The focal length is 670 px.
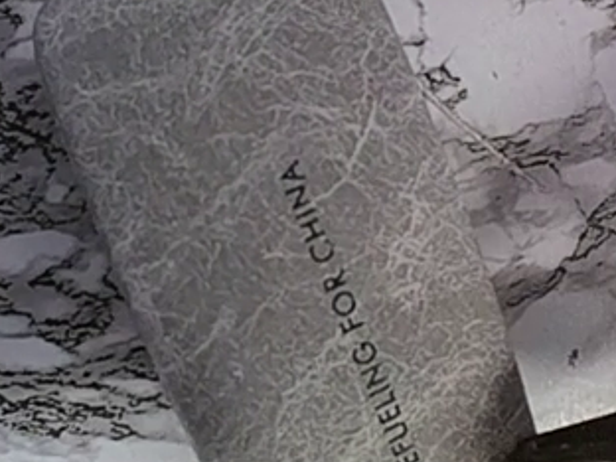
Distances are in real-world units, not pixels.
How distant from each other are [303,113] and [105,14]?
0.04 m

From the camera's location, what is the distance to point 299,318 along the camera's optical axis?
119mm

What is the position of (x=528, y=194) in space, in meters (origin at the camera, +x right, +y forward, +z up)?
(0.060, 0.175, 0.009)

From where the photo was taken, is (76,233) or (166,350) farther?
(76,233)

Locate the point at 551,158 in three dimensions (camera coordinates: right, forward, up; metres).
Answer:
(0.068, 0.177, 0.019)

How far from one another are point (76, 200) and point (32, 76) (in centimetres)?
3.0

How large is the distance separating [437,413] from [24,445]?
9.3 centimetres

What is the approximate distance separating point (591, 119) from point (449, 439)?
105mm

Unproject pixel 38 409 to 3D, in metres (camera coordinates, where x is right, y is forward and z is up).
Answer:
(-0.061, 0.142, -0.042)

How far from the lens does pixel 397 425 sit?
12.5 centimetres

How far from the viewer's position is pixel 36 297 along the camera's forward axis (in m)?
0.14

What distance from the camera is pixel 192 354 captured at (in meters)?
0.11

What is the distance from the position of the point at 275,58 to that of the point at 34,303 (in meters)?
0.08

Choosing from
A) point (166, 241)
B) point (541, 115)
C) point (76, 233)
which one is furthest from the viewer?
point (541, 115)

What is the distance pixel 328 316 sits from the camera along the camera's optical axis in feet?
0.40

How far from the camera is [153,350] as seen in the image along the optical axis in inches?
4.48

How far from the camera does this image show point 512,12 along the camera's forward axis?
17.3 centimetres

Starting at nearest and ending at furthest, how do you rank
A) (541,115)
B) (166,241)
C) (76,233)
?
(166,241) → (76,233) → (541,115)

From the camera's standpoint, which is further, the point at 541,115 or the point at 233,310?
the point at 541,115

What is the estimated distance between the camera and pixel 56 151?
141mm

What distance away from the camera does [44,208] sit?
141 mm

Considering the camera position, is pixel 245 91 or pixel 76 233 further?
pixel 76 233

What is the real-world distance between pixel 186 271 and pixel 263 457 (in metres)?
0.04
